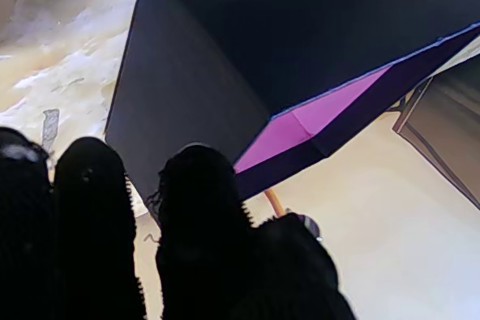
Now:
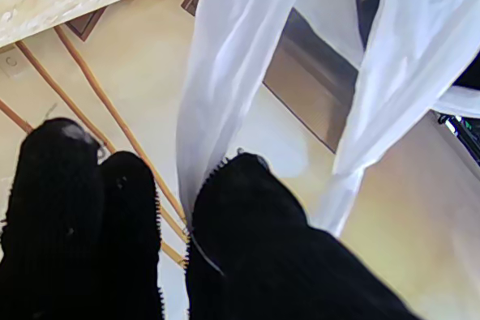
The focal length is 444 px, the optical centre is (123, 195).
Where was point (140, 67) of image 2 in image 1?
[342, 206]
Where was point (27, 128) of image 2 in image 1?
hidden
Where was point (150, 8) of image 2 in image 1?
hidden
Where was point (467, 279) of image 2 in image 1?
out of view
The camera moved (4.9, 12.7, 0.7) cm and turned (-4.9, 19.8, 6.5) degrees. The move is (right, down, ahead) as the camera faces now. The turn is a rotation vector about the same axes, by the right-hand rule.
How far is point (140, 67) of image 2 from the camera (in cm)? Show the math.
Match in image 1: (342, 206)
Lens distortion: small
Corrected for the turn = (342, 206) rotated by (4.9, -19.8, -6.5) degrees = (172, 154)
Shift in y = 154 - 67 = 87 px
Pixels from centre = 154 - 195 = -41 px
Depth = (focal length * move down - pixels from centre * move ahead) / shift = (444 * 12.7 - (-41) * 0.7) / 87 = (5638.8 - (-28.7)) / 87 = 5667.5 / 87 = 65.1 cm
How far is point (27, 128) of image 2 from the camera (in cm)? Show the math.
Match in image 1: hidden, so can't triangulate
Depth by eye ~ 53.8 cm
